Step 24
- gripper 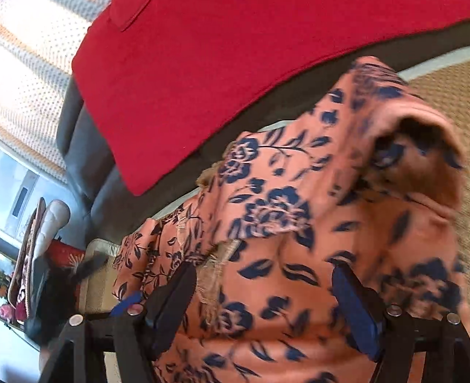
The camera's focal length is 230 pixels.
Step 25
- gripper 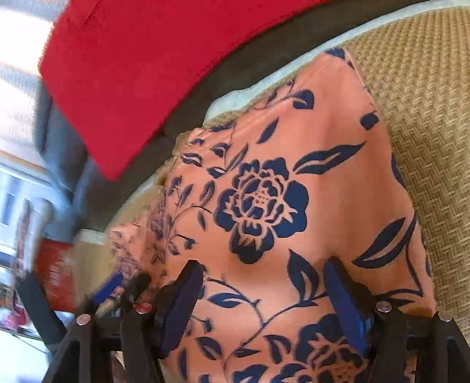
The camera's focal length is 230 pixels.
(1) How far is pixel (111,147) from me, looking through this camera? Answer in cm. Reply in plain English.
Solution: That's 51.7 cm.
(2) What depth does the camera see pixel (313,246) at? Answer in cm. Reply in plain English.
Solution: About 12.1 cm from the camera.
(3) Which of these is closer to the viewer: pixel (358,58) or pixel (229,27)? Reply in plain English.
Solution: Pixel (358,58) is nearer.
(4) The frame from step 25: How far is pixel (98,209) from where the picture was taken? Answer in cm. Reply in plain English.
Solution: Roughly 74.4 cm from the viewpoint.
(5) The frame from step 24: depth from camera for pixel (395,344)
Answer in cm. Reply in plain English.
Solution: Approximately 4.5 cm.
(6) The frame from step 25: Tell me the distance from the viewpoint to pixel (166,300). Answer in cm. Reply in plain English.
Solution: Approximately 8.5 cm.
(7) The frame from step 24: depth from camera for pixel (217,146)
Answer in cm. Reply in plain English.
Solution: 39.0 cm or so.
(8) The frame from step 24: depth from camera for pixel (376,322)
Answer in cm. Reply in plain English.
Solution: The camera is 5.6 cm from pixel (376,322).
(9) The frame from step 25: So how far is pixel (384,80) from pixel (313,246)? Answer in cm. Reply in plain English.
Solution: I'd say 17.7 cm.
